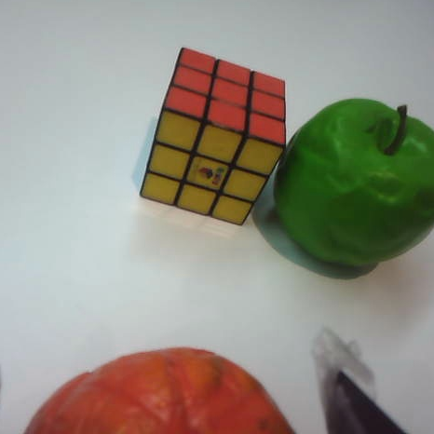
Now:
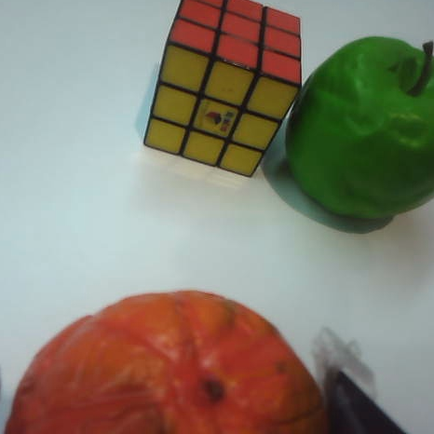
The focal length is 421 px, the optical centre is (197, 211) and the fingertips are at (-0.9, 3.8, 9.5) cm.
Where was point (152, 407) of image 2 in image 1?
out of view
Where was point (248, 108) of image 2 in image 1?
[237, 165]
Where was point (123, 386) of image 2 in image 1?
out of view
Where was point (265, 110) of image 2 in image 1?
[253, 166]
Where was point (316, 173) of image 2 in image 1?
[302, 224]
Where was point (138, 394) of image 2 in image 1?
out of view
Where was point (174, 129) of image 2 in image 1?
[169, 183]
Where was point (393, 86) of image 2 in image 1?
[370, 146]
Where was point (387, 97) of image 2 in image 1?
[365, 156]
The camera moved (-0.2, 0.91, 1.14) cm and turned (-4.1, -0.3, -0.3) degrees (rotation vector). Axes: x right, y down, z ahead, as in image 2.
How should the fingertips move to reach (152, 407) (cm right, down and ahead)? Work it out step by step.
In image 1: out of view, so can't triangulate
Depth ≈ 8.3 cm
Right of the camera = (x - centre x) · depth / focal length = (152 - 197) · 8.3 / 421 = -0.9 cm
Down from the camera = (y - centre y) · depth / focal length = (407 - 211) · 8.3 / 421 = 3.9 cm
Offset = (right, down, depth) - fingertips = (-0.9, 3.9, 8.3) - (-0.9, 3.8, 9.5) = (0.0, 0.1, -1.2) cm
Between the fingers? yes
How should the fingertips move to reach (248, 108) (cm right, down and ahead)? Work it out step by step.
In image 1: (237, 165)
Lens distortion: small
Corrected for the turn = (237, 165) rotated by (4.1, 0.3, 0.3) degrees = (240, 134)
Shift in y = 134 - 108 = 26 px
Pixels from centre = 134 - 211 = -77 px
Depth = (focal length · move down - pixels from centre · move ahead) / shift = (421 · 0.91 - (-77) · 1.14) / 26 = (383.11 - (-87.78)) / 26 = 470.89 / 26 = 18.1 cm
Right of the camera = (x - centre x) · depth / focal length = (248 - 197) · 18.1 / 421 = 2.2 cm
Down from the camera = (y - centre y) · depth / focal length = (108 - 211) · 18.1 / 421 = -4.4 cm
Offset = (right, down, depth) - fingertips = (2.2, -4.4, 18.1) - (-0.9, 3.8, 9.5) = (3.1, -8.2, 8.6) cm
Between the fingers? no
